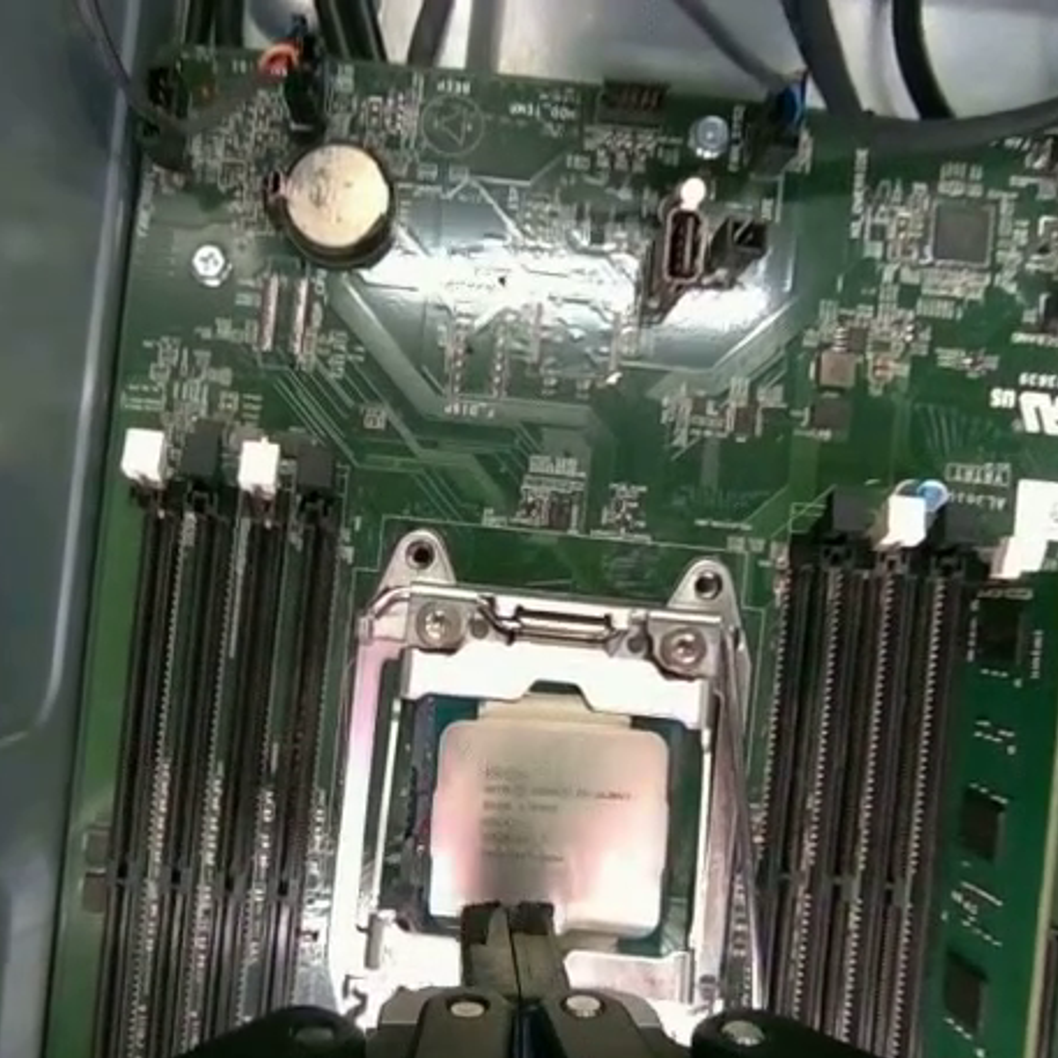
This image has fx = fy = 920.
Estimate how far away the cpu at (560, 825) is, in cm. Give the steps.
Physical span ~ 4.4 cm
Endpoints: (431, 814), (664, 834)
Span in the image = sqrt((664 - 431)**2 + (834 - 814)**2) = 234 px
Depth = focal length * physical span / span in the image = 920 * 4.4 / 234 = 17.3 cm
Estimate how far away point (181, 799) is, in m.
0.176
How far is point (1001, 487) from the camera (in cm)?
18.0
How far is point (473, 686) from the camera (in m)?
0.172
